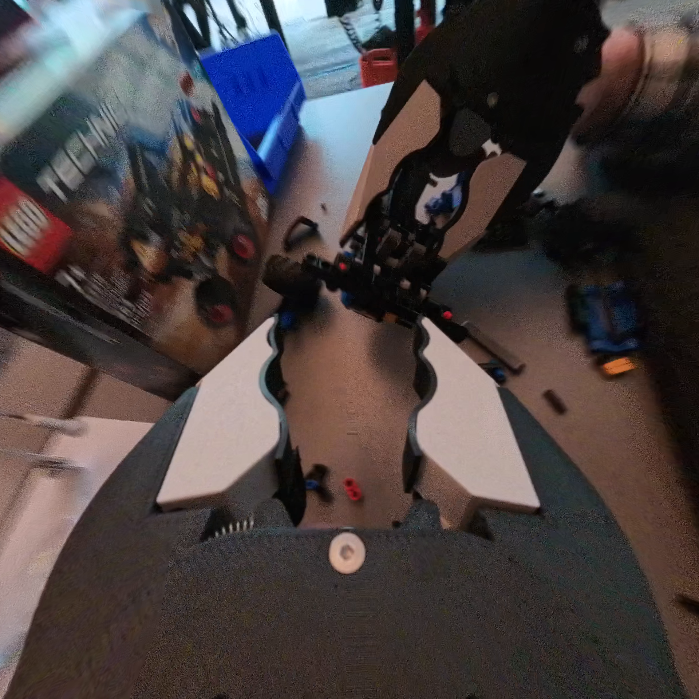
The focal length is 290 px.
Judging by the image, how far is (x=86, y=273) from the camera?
0.528 ft

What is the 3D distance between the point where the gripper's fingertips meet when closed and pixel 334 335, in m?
0.121

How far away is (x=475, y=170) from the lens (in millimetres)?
177

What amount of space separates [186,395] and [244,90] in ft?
1.849

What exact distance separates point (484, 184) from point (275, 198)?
0.302 m

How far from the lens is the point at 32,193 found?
13.9 cm

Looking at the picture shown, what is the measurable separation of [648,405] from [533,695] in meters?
0.223

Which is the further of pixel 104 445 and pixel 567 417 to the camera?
pixel 104 445

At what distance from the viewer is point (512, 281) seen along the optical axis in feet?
0.826

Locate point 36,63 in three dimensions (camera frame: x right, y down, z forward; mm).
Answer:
(-155, -141, 145)

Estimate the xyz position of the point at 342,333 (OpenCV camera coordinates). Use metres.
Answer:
(-0.006, -0.015, 0.271)

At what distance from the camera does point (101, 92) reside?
173 millimetres

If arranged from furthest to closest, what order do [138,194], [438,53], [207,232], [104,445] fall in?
[104,445], [207,232], [138,194], [438,53]

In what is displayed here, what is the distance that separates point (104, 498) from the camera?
2.40 inches

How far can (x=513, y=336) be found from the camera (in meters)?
0.229

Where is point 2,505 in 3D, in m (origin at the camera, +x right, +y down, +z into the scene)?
(-0.337, 0.151, 0.285)

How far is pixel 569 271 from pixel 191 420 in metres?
0.291

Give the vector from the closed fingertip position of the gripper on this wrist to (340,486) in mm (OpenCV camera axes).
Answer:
(-6, 114, 59)

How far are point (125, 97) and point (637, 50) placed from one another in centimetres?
32.1

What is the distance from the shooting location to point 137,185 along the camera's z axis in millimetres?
193

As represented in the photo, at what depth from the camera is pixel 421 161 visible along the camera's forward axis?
0.219 meters

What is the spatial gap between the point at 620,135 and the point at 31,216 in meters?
0.374

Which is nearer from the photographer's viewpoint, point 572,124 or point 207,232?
point 572,124

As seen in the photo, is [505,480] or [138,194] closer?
[505,480]

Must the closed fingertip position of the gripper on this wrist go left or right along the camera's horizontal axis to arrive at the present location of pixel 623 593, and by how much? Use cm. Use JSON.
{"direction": "right", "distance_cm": 4.5}

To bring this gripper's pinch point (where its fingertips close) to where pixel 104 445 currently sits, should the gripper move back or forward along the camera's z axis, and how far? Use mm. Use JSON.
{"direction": "forward", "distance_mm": 128}

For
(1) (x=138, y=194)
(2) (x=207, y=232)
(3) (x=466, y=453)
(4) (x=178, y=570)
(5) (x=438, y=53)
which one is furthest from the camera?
(2) (x=207, y=232)
